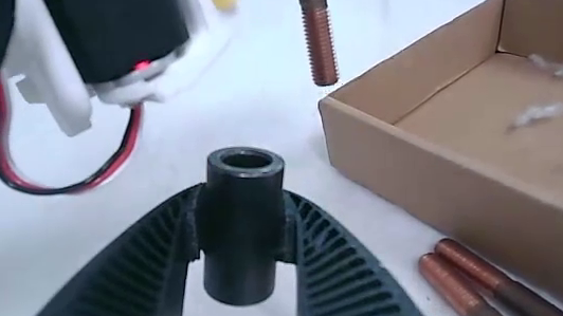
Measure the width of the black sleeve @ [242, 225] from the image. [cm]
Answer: About 2.2 centimetres across.
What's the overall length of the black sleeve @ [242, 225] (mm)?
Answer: 40 millimetres or so.
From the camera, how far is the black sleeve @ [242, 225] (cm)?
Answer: 11.4 centimetres from the camera.
